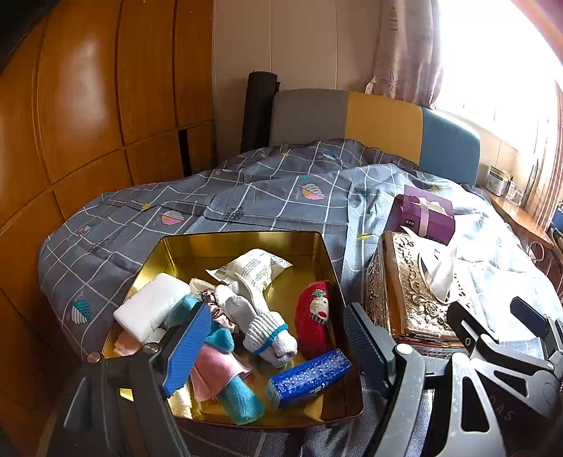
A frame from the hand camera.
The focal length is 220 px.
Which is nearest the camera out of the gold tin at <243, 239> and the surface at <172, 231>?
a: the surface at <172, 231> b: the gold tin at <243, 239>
b: the gold tin at <243, 239>
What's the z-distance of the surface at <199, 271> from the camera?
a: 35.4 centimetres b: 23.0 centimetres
a: 35.4 centimetres
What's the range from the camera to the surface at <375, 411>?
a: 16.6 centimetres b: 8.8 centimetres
a: 16.6 centimetres
